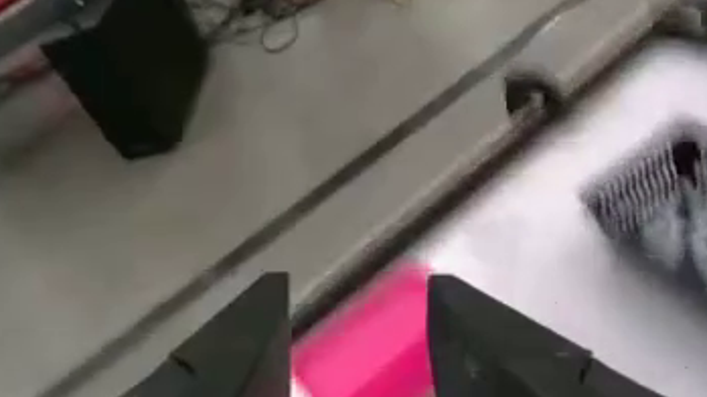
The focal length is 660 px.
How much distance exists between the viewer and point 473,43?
7.492ft

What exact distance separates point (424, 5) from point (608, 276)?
221.9 centimetres

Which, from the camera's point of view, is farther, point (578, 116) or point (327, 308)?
point (578, 116)

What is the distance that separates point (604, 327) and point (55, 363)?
1887mm

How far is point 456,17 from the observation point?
7.985 feet

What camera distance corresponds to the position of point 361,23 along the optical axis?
266.9cm

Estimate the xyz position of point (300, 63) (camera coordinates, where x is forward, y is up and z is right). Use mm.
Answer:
(2619, 541, -216)

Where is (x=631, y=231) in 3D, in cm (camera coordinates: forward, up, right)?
(52.2, -2.5, 21.2)

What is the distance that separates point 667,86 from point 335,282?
0.35 m

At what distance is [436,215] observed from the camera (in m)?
0.61

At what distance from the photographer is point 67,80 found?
90.36 inches

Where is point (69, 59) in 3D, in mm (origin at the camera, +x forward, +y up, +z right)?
(2233, 491, -1002)

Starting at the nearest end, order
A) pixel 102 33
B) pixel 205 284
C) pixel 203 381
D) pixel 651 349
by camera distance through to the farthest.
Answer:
pixel 203 381, pixel 651 349, pixel 205 284, pixel 102 33

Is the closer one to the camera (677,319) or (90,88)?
(677,319)

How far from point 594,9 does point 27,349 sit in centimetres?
213.9

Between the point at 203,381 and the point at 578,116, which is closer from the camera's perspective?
the point at 203,381

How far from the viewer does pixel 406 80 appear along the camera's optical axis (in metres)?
2.27

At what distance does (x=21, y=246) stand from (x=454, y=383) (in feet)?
8.99

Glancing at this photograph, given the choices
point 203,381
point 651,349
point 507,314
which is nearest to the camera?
point 203,381

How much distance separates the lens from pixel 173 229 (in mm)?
2195

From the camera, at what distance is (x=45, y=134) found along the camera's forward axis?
306.9 cm

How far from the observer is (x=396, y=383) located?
495 mm

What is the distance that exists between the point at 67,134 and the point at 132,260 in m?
1.14
